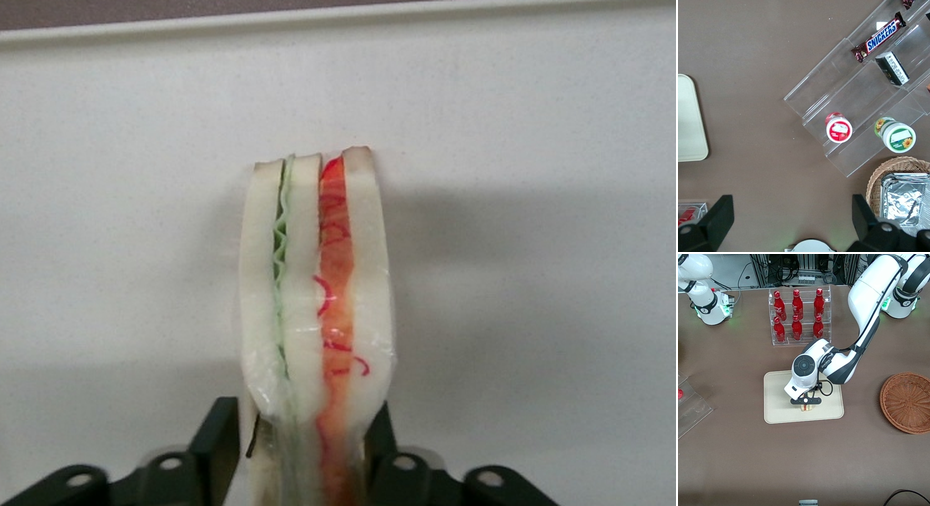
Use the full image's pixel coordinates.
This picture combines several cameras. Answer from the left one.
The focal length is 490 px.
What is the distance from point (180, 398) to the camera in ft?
0.719

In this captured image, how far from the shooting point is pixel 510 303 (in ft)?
0.684

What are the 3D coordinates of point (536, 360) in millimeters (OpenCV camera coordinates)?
(89, 49, 215)

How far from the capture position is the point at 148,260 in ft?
0.668

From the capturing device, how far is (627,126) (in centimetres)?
19.1

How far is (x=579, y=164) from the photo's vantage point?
0.638ft

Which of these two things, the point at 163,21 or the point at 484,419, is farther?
the point at 484,419

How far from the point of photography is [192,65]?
0.185 metres

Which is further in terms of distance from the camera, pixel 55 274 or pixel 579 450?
pixel 579 450

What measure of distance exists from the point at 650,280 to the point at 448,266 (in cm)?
8.8

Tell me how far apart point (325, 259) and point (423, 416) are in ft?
0.380

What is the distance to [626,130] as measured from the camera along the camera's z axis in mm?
191

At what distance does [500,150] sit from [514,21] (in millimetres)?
47

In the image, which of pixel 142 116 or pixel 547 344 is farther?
pixel 547 344

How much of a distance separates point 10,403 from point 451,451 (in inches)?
8.11

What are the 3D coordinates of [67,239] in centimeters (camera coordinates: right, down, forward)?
(-11.2, -0.5, 20.1)

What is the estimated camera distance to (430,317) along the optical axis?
210 mm
